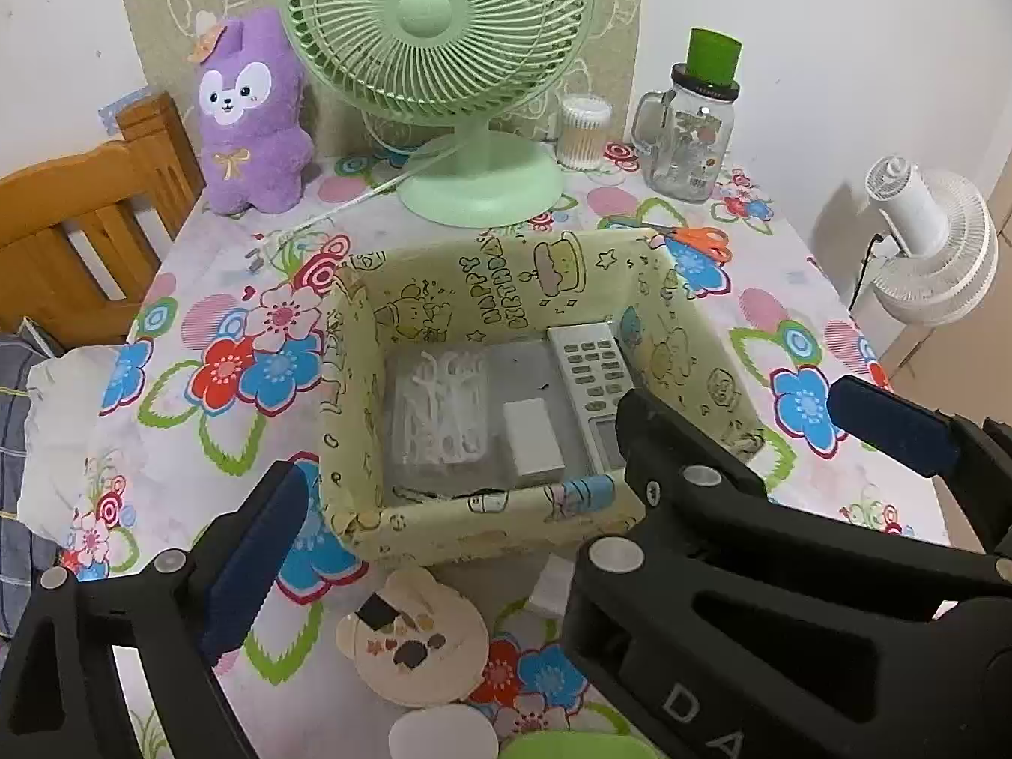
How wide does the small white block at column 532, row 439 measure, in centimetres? 2.6 centimetres
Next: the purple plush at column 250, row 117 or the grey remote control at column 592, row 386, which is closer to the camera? the grey remote control
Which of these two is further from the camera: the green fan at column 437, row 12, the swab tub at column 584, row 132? the swab tub
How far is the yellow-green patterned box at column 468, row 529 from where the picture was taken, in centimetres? 16.8 centimetres
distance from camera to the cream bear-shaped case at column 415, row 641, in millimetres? 206 millimetres
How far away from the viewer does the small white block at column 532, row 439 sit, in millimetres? 245 millimetres
